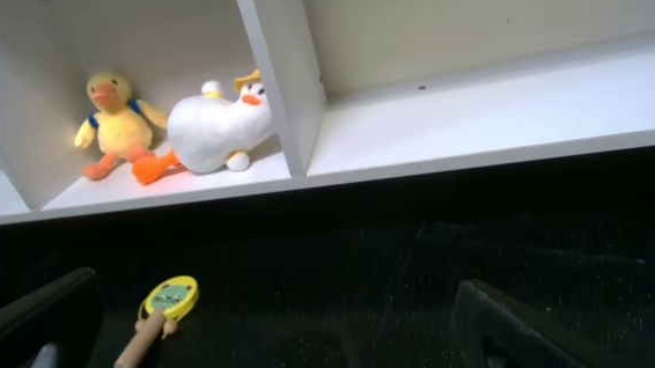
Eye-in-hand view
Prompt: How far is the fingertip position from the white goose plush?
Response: Around 26.7 cm to the white goose plush.

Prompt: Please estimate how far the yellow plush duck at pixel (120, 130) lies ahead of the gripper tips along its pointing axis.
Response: Approximately 34.7 cm.

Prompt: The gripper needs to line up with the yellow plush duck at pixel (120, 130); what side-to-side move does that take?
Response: Best guess: 20.4 cm left.

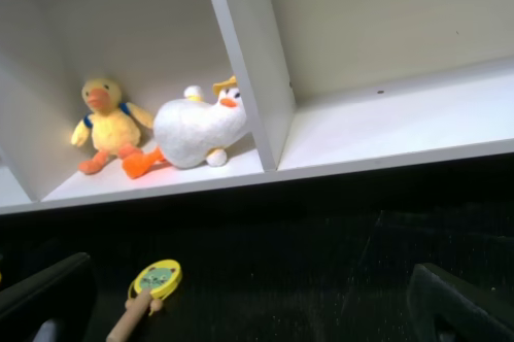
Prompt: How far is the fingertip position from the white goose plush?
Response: Around 26.6 cm to the white goose plush.

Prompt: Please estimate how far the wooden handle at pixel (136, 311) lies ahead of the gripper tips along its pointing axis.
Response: Approximately 13.3 cm.

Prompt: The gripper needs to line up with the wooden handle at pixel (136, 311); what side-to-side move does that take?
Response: Best guess: 11.5 cm left.

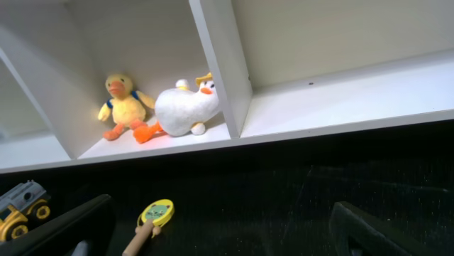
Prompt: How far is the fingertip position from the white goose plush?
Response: Around 26.6 cm to the white goose plush.

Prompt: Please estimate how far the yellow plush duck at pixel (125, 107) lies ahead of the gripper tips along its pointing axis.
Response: Approximately 34.9 cm.

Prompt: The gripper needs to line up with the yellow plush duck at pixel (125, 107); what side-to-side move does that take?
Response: Best guess: 20.6 cm left.

